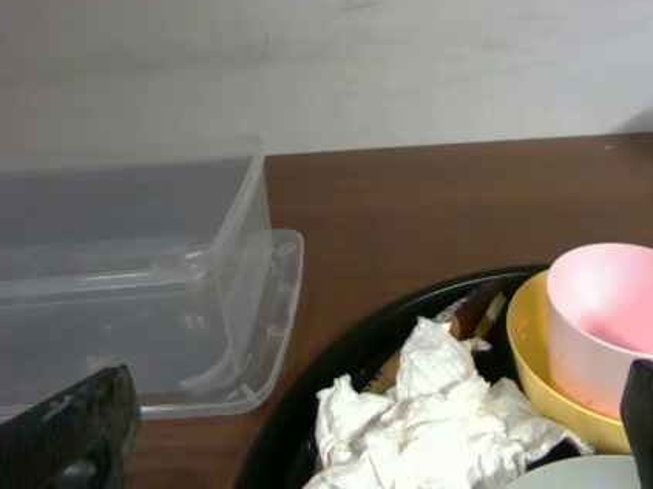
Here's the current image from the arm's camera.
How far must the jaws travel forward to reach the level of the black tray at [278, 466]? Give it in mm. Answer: 101mm
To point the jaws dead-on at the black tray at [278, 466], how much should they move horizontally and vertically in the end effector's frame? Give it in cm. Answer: 5.4cm to the left, then 15.7cm down
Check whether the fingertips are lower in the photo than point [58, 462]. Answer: no
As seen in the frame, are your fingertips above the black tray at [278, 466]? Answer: yes
